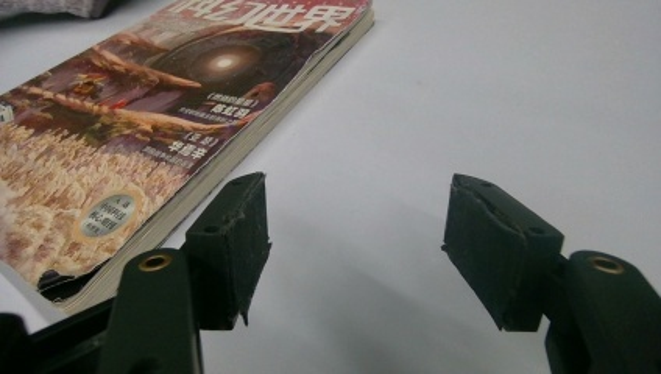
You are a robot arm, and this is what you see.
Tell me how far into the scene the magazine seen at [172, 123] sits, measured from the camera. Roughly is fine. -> Approximately 18cm.
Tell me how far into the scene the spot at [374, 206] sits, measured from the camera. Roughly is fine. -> Approximately 15cm.
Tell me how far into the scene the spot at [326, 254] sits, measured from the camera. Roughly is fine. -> Approximately 14cm.
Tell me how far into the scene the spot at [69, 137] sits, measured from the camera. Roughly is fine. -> Approximately 18cm.
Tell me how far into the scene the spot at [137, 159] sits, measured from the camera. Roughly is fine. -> Approximately 17cm.
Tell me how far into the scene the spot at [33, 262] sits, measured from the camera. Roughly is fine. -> Approximately 13cm.
